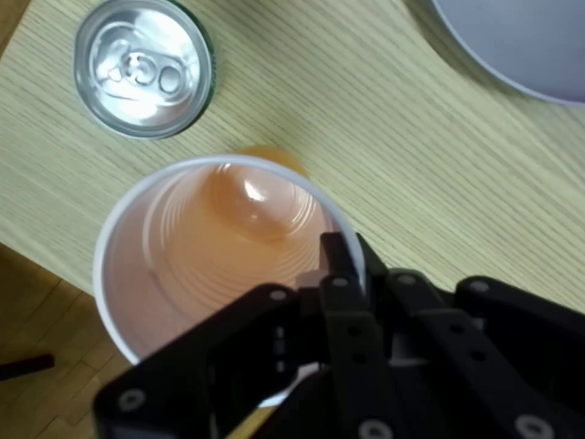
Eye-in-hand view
**What's the length of the vector from the point at <99, 350> to the point at <243, 260>?
[A] 1.829 m
[B] 1.086 m**
B

**Which has the larger depth value, the point at <99, 350> or the point at <336, 196>?
[A] the point at <336, 196>
[B] the point at <99, 350>**
B

**how far away is the point at <406, 172> from the camera in this shot
[A] 1.409 m
[B] 0.302 m
[C] 3.042 m
[D] 0.652 m**
B

**Between the point at <437, 164> and the point at <243, 260>, which is further from where the shot was taken?
[A] the point at <437, 164>
[B] the point at <243, 260>**
A

**What's the depth to the point at <54, 222>?
[A] 0.208 m
[B] 0.298 m
[C] 0.427 m
[D] 0.145 m**
B

**From this vantage point, how far off is the point at <479, 372>?
[A] 0.088 m
[B] 0.059 m**
A

